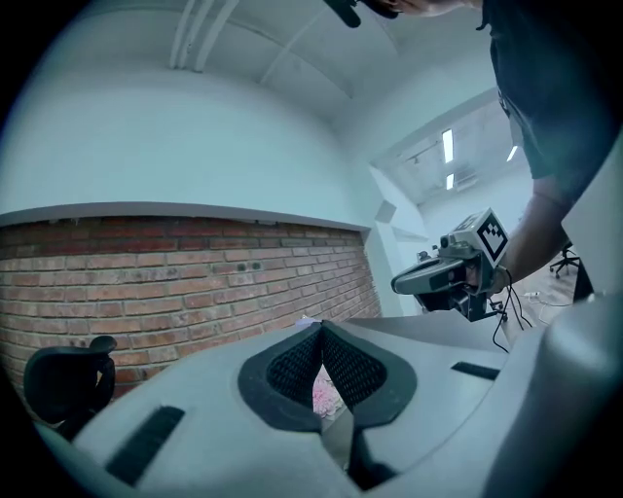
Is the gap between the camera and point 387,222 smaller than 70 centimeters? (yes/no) No.
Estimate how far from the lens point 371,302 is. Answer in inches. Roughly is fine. 47 inches.
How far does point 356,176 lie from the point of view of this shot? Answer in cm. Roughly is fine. 140 centimeters.
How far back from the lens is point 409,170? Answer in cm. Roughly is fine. 300 centimeters.
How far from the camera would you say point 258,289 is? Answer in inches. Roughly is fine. 25 inches.
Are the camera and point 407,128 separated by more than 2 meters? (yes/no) No.
